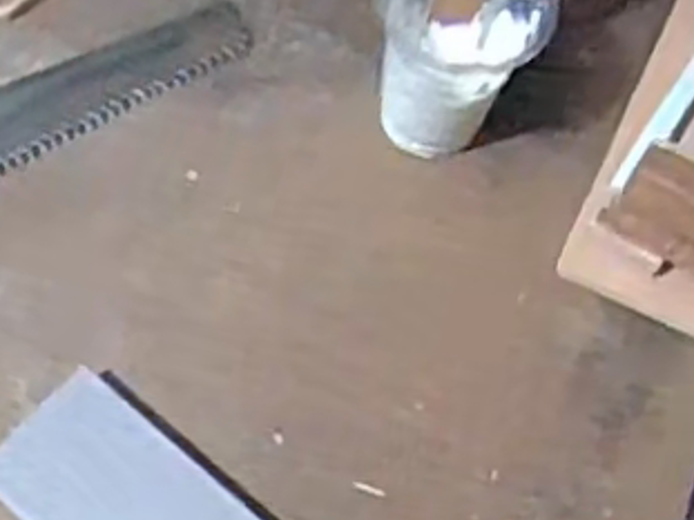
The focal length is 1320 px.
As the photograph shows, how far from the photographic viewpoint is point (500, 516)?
545 millimetres

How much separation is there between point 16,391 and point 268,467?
109 mm

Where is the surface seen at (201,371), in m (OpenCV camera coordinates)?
(-0.061, 0.047, 0.553)

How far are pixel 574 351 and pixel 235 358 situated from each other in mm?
146

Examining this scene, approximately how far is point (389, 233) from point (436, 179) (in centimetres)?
3.5

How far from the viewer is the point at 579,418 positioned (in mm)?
565

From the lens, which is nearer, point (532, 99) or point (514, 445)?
point (514, 445)

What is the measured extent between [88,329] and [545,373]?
196 millimetres

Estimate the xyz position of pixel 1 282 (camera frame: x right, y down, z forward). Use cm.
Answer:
(-14.8, 0.9, 56.0)

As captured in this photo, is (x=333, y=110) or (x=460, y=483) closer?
(x=460, y=483)

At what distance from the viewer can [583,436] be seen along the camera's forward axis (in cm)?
56.3

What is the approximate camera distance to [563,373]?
0.570 metres

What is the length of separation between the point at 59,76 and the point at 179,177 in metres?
0.077

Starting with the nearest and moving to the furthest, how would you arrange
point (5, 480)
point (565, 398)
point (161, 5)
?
point (5, 480), point (565, 398), point (161, 5)

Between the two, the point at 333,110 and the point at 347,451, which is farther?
the point at 333,110

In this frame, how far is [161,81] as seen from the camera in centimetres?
61.0

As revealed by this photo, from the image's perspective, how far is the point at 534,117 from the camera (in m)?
0.615

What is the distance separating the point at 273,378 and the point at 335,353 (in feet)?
0.095

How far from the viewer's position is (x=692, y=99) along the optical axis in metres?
0.582

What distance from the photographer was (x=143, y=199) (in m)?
0.582

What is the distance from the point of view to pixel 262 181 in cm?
59.0

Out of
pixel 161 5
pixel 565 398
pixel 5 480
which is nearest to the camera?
pixel 5 480

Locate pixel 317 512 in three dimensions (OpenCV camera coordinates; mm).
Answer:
(-12, 102, 532)
